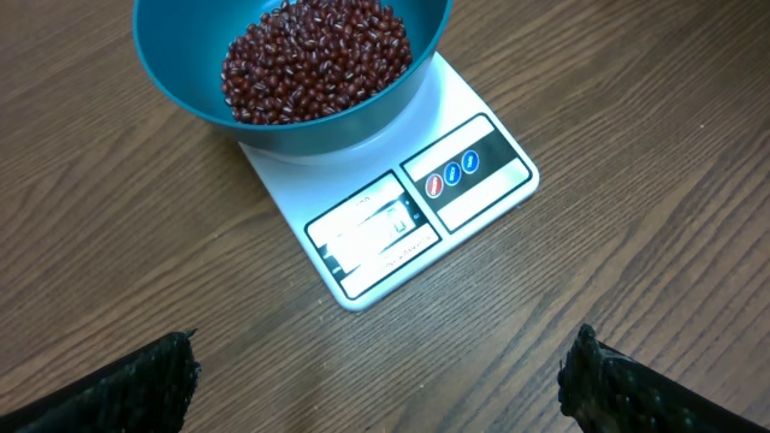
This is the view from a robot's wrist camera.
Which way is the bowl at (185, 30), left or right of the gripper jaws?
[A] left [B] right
[A]
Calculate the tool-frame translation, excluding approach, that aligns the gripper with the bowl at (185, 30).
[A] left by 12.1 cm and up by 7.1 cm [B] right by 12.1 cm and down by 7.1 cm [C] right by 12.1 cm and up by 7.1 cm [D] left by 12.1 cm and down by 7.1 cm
[A]
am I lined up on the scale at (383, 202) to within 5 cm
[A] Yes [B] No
[A]
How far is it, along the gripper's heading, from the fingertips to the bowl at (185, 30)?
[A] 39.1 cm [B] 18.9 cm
[B]
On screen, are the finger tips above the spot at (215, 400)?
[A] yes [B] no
[A]
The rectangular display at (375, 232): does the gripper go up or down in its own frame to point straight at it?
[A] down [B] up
[A]
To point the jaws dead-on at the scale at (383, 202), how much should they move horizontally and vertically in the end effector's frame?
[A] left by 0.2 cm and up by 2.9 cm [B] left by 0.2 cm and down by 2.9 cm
[B]
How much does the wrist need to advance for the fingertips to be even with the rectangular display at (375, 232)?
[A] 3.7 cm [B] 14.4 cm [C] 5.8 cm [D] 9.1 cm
[B]
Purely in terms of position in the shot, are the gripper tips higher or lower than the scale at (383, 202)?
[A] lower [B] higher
[A]
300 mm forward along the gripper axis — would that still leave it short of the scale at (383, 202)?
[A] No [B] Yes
[A]
